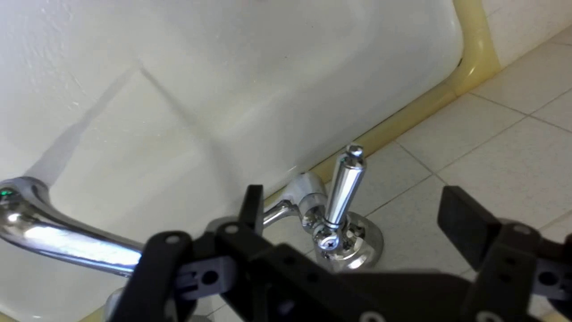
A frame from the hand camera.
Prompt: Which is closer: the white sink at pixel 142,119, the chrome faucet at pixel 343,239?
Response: The chrome faucet

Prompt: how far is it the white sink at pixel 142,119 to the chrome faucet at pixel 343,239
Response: 0.420 meters

